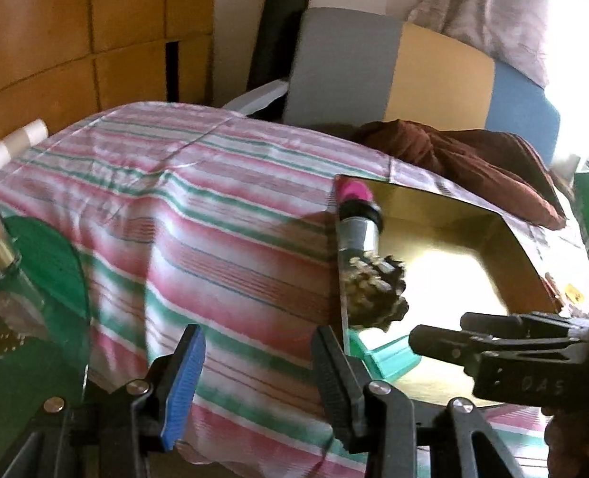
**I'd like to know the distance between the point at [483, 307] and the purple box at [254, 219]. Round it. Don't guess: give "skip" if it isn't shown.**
skip

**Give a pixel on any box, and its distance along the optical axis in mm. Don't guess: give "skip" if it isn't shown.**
[445, 254], 355 millimetres

